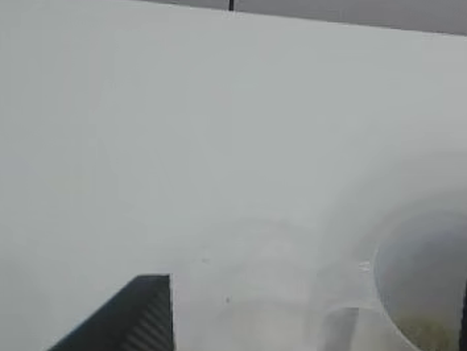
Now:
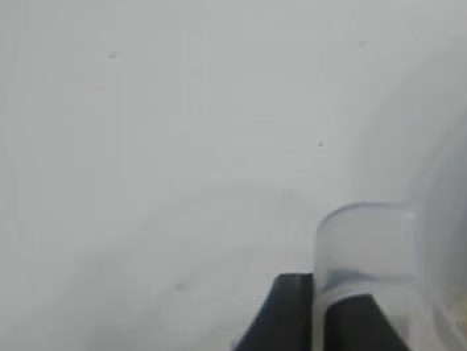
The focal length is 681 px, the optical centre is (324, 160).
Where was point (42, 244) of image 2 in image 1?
[127, 219]
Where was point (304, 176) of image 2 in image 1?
[300, 218]
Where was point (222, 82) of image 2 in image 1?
[263, 144]
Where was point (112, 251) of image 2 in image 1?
[169, 234]
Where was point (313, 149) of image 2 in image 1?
[311, 203]
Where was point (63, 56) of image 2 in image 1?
[163, 102]
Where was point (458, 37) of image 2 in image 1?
[430, 152]
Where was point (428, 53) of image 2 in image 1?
[406, 158]
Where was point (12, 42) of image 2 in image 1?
[131, 85]
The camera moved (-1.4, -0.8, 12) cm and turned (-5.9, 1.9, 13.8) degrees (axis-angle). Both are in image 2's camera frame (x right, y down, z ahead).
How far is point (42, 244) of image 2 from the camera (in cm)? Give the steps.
In image 1: (127, 219)
Lens distortion: small
Without the rotation = (127, 219) rotated by (5.9, -1.9, -13.8) degrees = (115, 198)
Parallax in x = 115 - 42 = 73 px
Pixels from centre = 115 - 324 = -209 px
Depth = (focal length × move right - pixels from centre × move ahead) / parallax = (681 × (-1.4) - (-209) × 12) / 73 = (-953.4 - (-2508)) / 73 = 1554.6 / 73 = 21.3 cm
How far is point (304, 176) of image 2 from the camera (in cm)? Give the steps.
In image 1: (300, 218)
Lens distortion: small
Without the rotation = (300, 218) rotated by (5.9, -1.9, -13.8) degrees = (284, 155)
Parallax in y = 155 - 176 = -21 px
Pixels from centre = 155 - 160 = -5 px
Depth = (focal length × move down - pixels from centre × move ahead) / parallax = (681 × (-0.8) - (-5) × 12) / (-21) = (-544.8 - (-60)) / (-21) = -484.8 / (-21) = 23.1 cm
